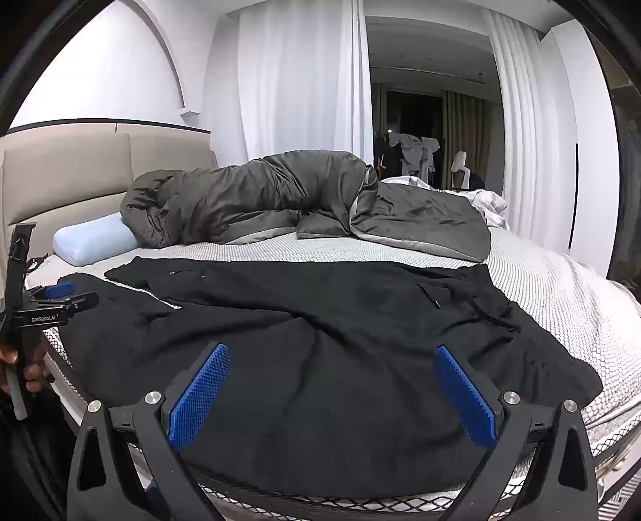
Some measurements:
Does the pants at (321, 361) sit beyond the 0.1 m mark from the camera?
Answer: Yes.
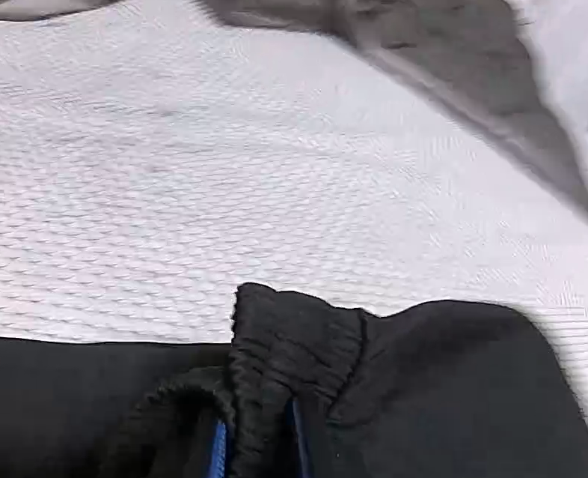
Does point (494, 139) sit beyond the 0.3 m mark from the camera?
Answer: Yes.
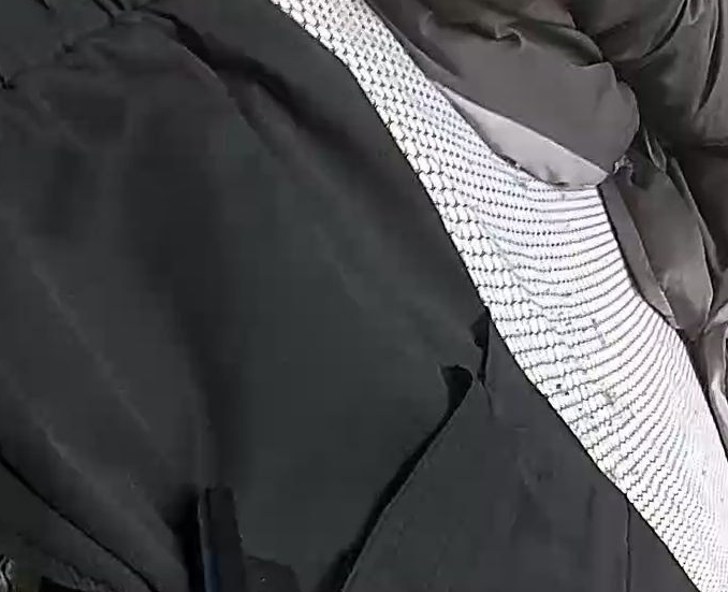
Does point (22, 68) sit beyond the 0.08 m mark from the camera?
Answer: Yes.
